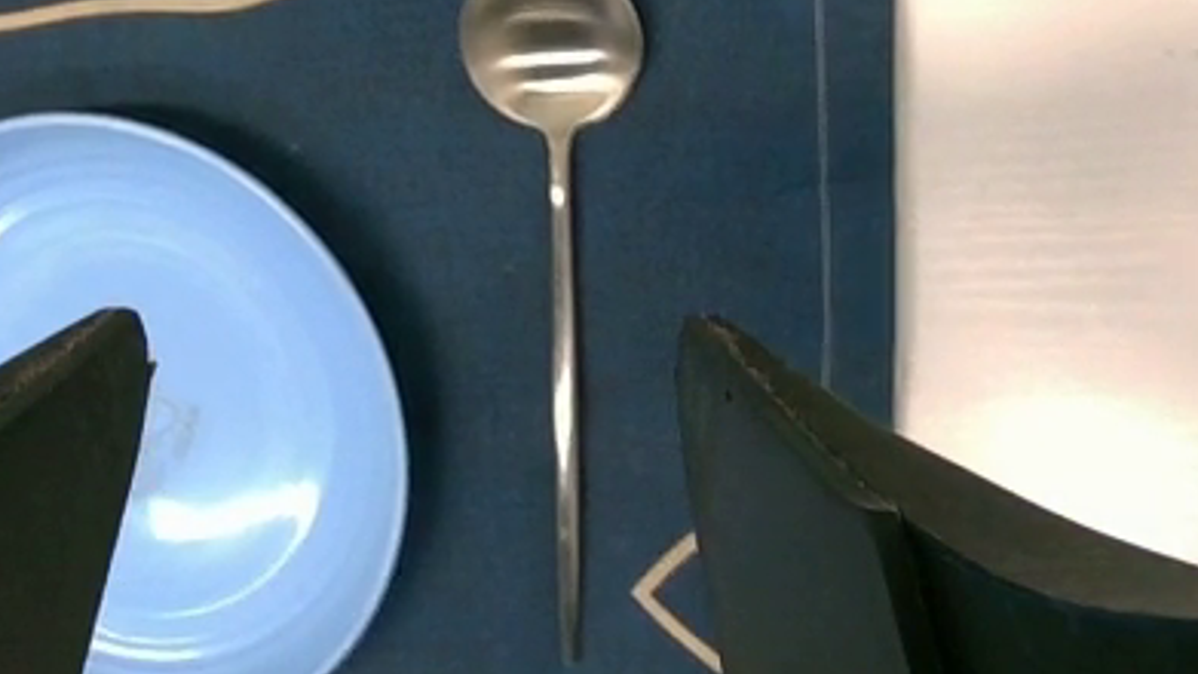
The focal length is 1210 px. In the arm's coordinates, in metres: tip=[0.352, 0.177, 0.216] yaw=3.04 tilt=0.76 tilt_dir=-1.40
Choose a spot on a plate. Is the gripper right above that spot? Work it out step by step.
Plate: at (29, 225)
Going straight down, the gripper lands at: (614, 159)
Gap right in the image ≈ -0.180 m
Gap up in the image ≈ -0.025 m
Image right, in the arm's axes = (cos(yaw), sin(yaw)) = (cos(3.04), sin(3.04)) = (-0.995, 0.101)
Image up, in the arm's axes = (-sin(yaw), cos(yaw)) = (-0.101, -0.995)
Move = gap right × image right + gap up × image up = -0.180 × (-0.995, 0.101) + (-0.025) × (-0.101, -0.995) = (0.182, 0.007) m
Goal = tip + move = (0.352, 0.177) + (0.182, 0.007) = (0.534, 0.184) m
Length of the move = √(0.182² + 0.007²) = 0.182 m
Lined up (within 0.02 m)? 0.182 ≥ 0.02, so no
